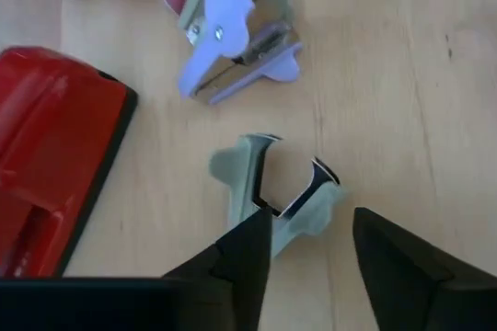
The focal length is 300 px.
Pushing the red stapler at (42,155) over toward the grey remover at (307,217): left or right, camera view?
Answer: right
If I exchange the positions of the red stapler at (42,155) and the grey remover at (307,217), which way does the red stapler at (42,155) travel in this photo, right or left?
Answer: right
